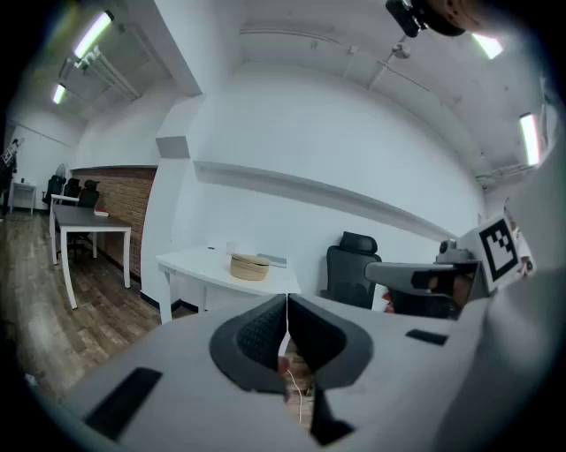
[INFO] the box near (249, 266) depth estimate: 64 centimetres.
[INFO] range to the surface at (330, 177): 105 centimetres.
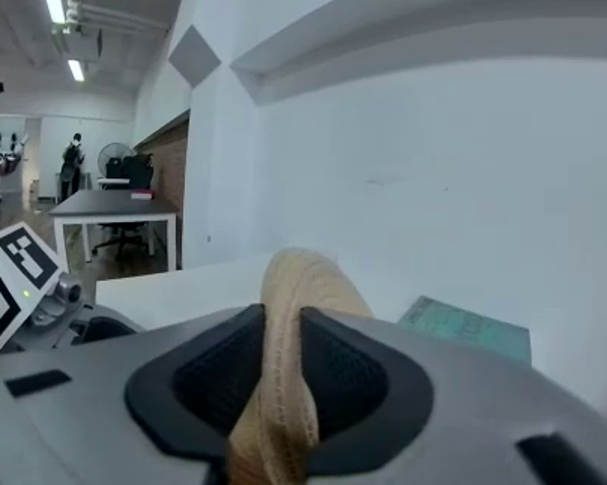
[INFO] the surface at (226, 182) depth estimate: 88 centimetres.
[INFO] range to the surface at (401, 174): 51 centimetres.
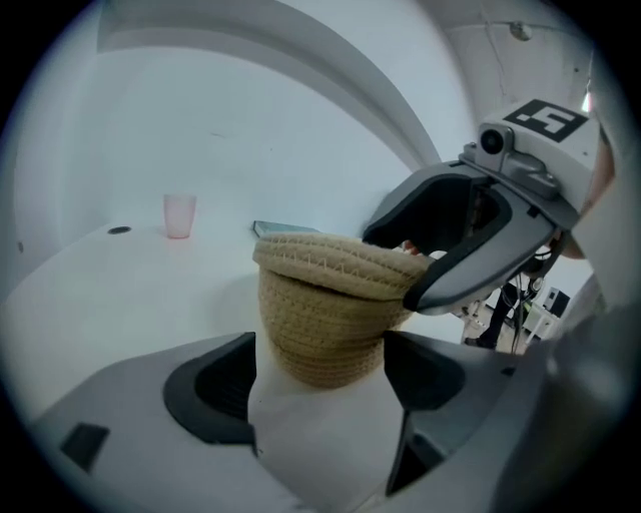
[INFO] the surface at (184, 244) depth estimate: 26 centimetres.
[INFO] range to the surface at (288, 188): 53 centimetres.
